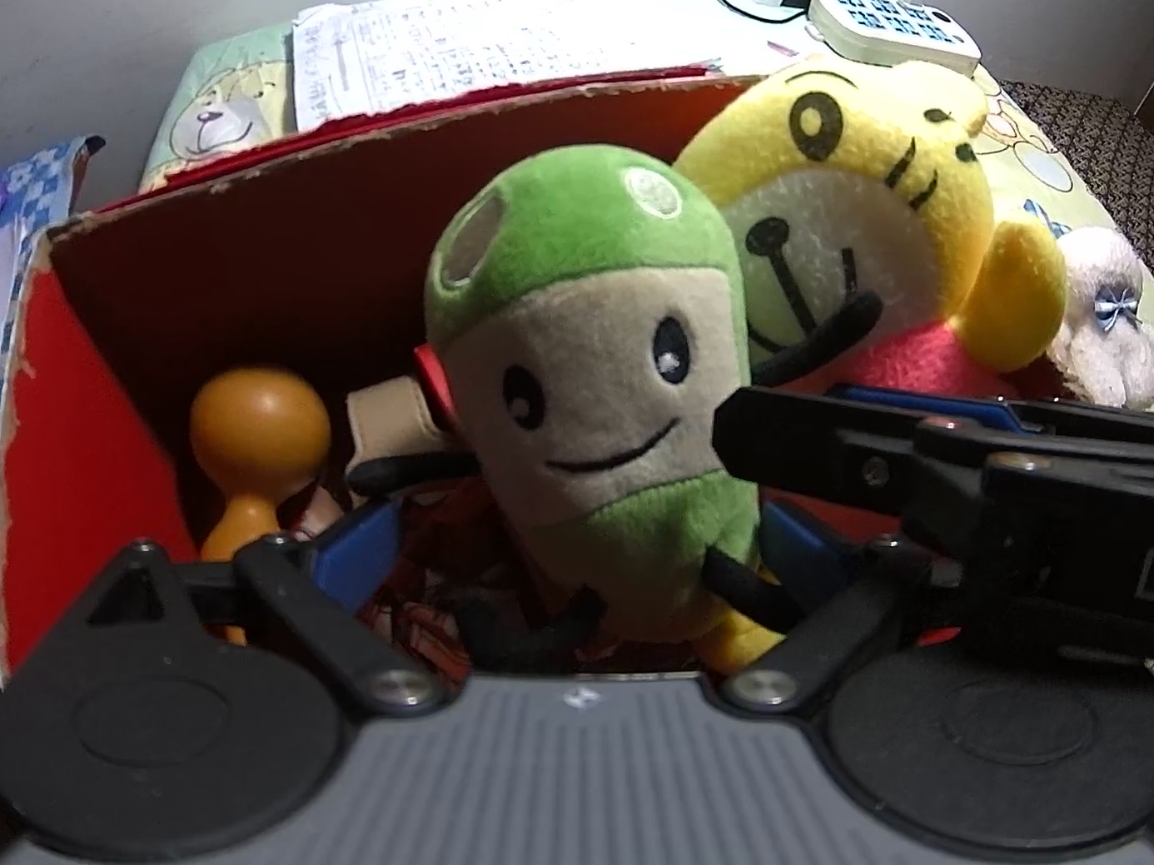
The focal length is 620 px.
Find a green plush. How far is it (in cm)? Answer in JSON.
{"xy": [583, 300], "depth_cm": 12.7}
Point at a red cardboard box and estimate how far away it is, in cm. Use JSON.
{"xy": [296, 258], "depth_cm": 19.4}
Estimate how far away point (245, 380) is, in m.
0.202
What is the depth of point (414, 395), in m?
0.225
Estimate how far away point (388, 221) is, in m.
0.200
